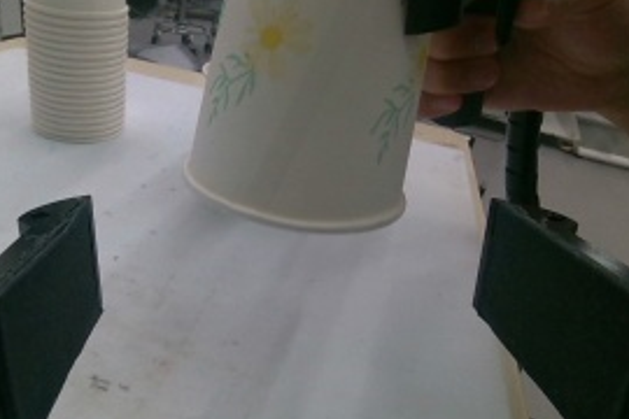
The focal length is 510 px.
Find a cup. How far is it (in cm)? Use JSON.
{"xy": [308, 94], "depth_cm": 12.0}
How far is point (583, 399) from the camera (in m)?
0.076
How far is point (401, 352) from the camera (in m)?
0.238
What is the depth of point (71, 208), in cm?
9.4
